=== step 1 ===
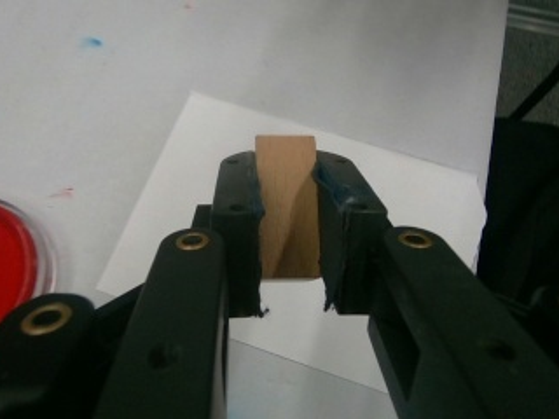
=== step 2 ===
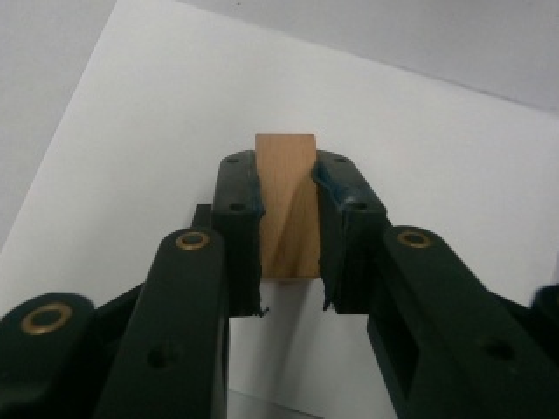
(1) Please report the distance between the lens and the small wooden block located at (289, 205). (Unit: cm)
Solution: It's roughly 9.7 cm from the lens.
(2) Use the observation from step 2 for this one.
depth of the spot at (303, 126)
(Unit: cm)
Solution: It's about 12.0 cm away.
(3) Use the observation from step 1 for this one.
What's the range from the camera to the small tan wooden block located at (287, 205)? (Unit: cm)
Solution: It's roughly 9.7 cm from the lens.
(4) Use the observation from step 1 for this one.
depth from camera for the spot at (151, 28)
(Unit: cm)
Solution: 22.0 cm, roughly.
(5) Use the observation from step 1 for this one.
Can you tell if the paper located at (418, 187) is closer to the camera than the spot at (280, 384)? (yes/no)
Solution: No
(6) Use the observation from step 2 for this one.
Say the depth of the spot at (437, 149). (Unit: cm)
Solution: Somewhere near 12.3 cm.
